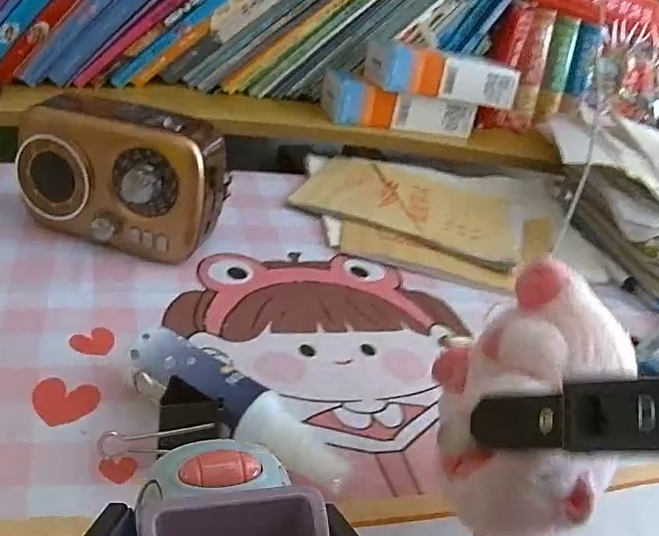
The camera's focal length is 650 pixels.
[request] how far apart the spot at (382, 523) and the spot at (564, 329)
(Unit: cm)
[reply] 11.8 centimetres
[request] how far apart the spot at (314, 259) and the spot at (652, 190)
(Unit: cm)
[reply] 29.6 centimetres
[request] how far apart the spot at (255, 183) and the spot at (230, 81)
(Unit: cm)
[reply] 13.2 centimetres
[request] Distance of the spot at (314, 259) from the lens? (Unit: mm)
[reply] 455 millimetres
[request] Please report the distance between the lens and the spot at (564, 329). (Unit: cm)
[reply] 22.8 centimetres
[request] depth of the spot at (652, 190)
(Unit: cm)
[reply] 50.3 centimetres
